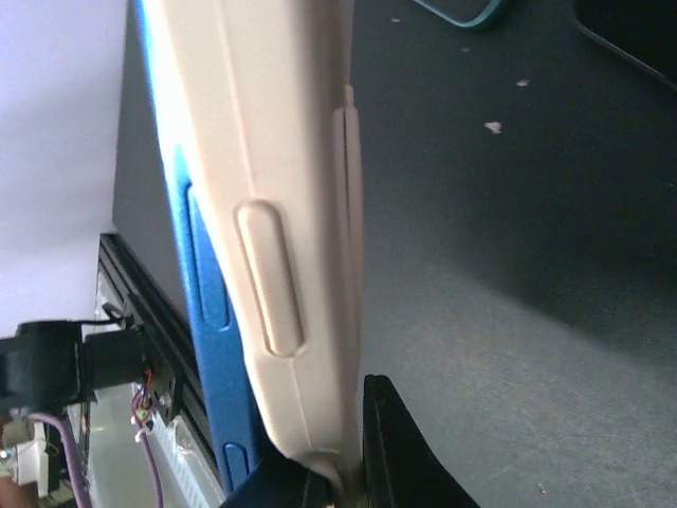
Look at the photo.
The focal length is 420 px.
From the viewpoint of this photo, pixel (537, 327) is 15.0 centimetres away.
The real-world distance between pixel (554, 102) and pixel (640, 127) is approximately 2.9 centimetres.
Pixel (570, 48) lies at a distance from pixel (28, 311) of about 82.7 centimetres.
